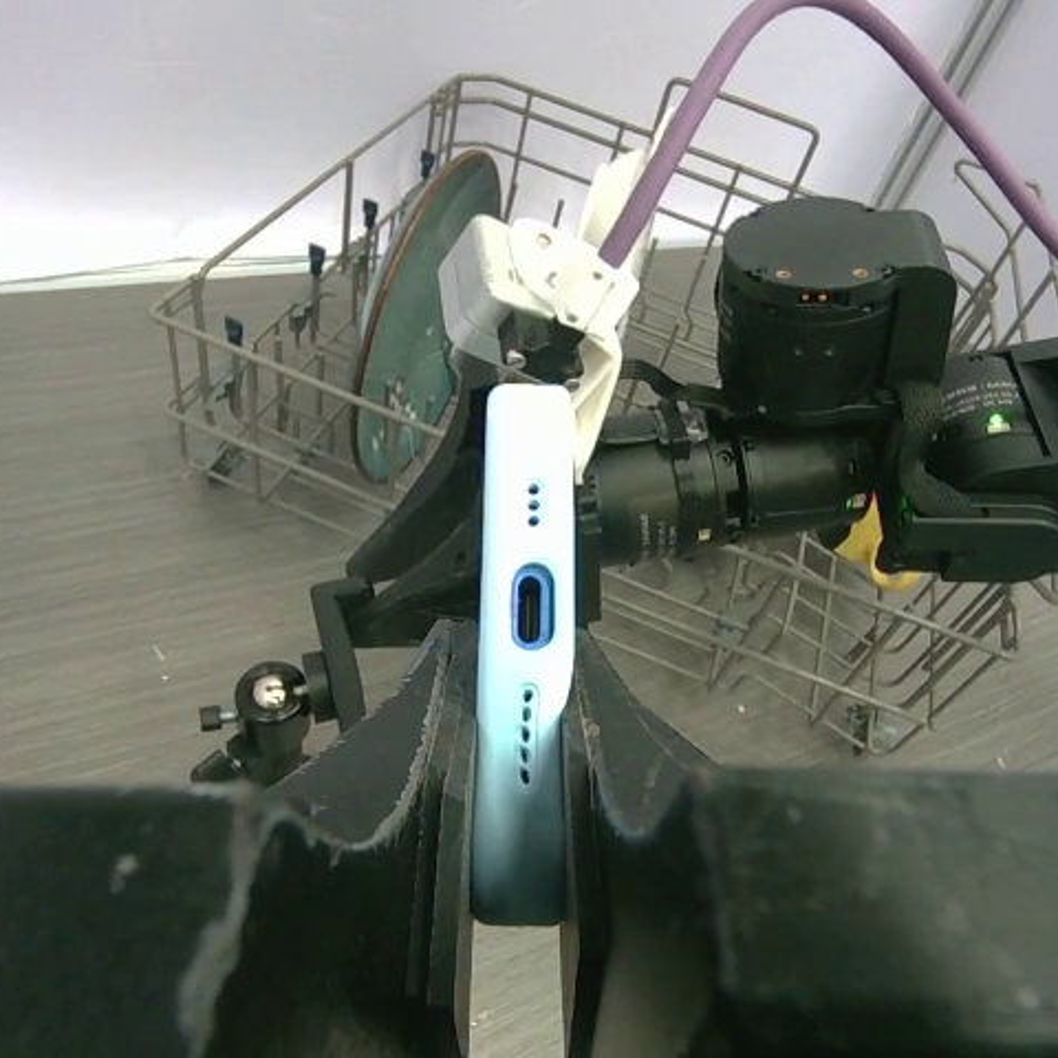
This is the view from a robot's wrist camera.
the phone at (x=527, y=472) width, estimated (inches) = 0.5
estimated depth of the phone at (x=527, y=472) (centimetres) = 11.5
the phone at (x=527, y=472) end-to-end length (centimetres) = 7.0
